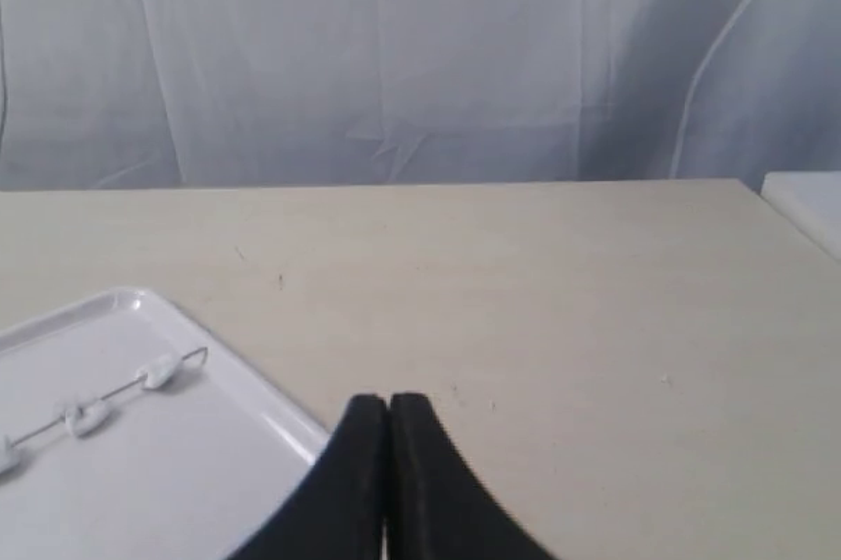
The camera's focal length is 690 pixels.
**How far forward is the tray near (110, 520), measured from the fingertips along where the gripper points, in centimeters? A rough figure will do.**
18 cm

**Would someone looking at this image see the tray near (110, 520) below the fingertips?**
yes

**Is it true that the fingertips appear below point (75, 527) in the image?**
no

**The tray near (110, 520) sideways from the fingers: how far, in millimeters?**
left 136 mm

